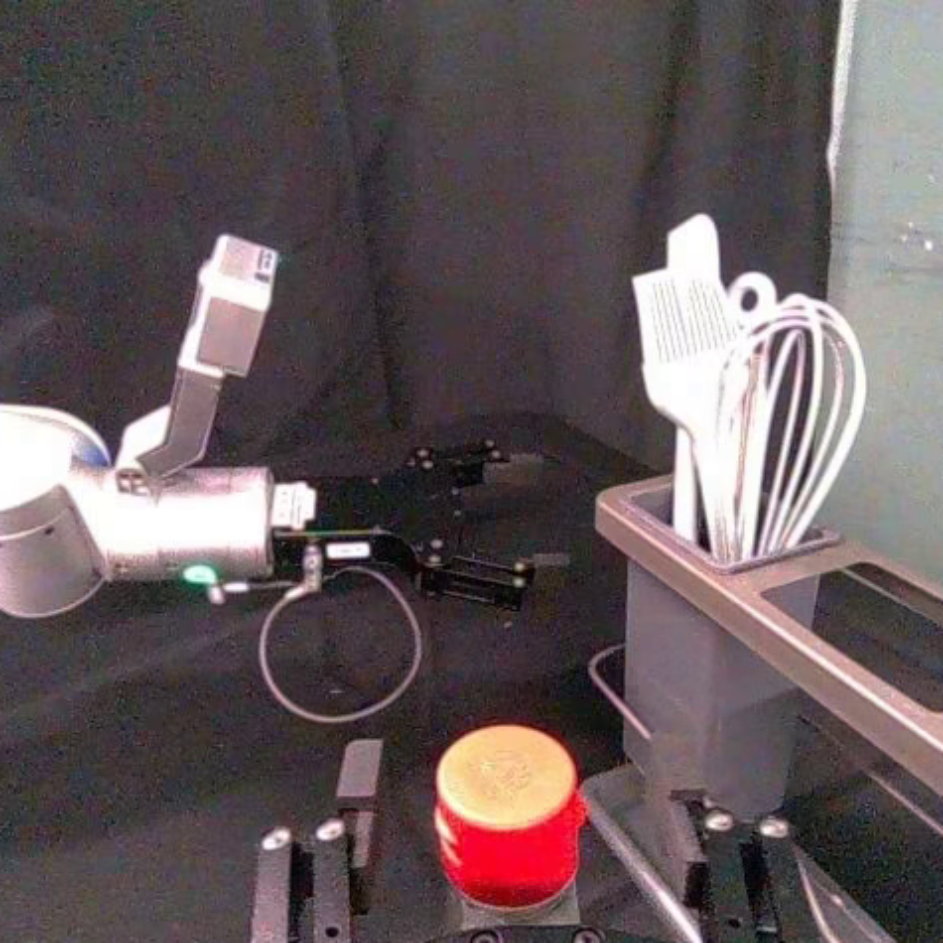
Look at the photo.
Q: 1 centimetre of clearance, enough for the red cap at 509,812? Return a boolean.
A: false
Q: Tell me the distance from the viewpoint to the red cap at 509,812. Measure in cm. Roughly is fine. Spell it out.
A: fifteen centimetres
